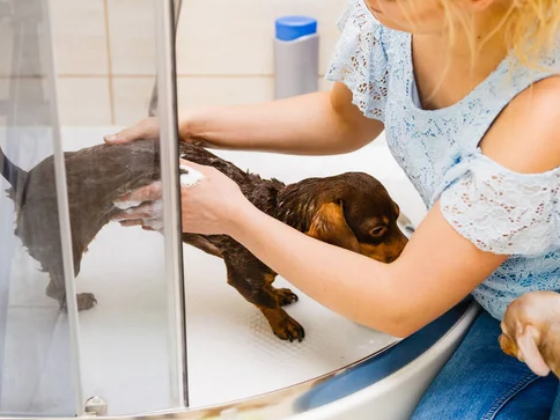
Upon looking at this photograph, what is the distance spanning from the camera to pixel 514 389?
113 cm

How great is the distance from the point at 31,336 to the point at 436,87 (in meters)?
0.58

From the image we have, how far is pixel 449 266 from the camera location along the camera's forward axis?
101cm

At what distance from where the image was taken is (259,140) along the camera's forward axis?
1.40m

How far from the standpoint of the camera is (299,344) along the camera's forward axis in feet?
4.10

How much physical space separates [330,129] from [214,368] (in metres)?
0.44

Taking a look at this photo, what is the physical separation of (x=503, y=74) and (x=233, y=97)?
104cm

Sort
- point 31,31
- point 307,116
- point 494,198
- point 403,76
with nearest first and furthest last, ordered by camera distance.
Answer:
point 31,31
point 494,198
point 403,76
point 307,116

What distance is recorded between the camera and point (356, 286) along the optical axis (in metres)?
1.06

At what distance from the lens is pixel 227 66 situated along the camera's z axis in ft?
6.44

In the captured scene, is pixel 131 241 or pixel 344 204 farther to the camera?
pixel 344 204

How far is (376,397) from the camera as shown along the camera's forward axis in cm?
112

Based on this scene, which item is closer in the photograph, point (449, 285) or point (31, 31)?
point (31, 31)

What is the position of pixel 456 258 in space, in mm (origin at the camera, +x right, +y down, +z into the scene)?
(201, 55, 1006)

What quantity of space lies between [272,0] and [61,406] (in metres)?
1.16

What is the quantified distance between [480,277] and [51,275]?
488 mm

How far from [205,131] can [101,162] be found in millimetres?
476

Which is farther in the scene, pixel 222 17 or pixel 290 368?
pixel 222 17

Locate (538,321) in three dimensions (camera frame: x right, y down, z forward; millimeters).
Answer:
(300, 129, 1024)

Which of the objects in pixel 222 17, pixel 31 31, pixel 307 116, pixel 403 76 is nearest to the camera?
pixel 31 31

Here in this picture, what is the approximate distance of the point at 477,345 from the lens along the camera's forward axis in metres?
1.20

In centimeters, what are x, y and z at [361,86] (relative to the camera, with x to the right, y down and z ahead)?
(12, -18, 126)

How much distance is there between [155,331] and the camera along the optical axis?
0.94 metres
